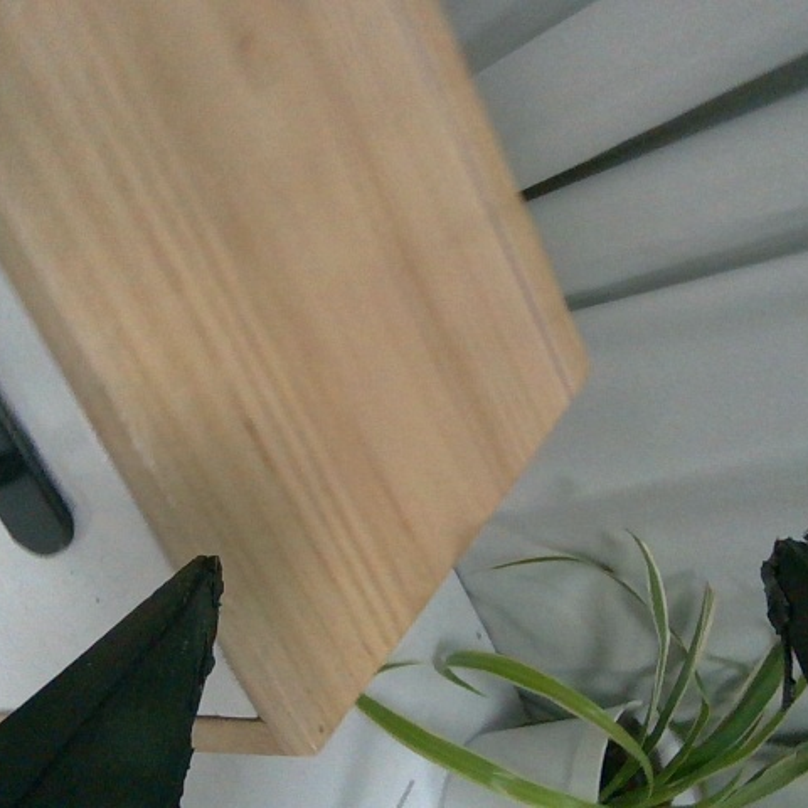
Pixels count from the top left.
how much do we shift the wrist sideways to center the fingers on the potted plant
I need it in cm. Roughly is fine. right: 13
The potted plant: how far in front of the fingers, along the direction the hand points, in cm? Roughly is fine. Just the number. 18
